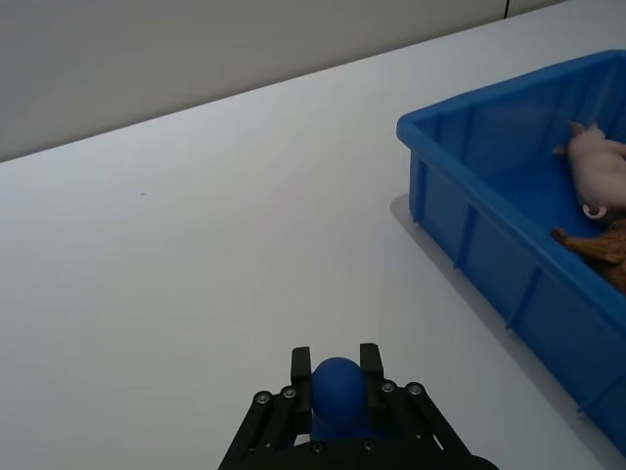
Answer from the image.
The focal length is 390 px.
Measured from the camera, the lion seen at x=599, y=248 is 19.6cm away.
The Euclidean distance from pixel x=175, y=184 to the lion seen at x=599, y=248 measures 29.4cm.
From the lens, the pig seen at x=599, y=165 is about 23.6cm away.
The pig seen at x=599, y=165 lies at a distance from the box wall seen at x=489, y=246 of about 11.2cm.
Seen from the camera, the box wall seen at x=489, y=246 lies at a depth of 18.9cm.
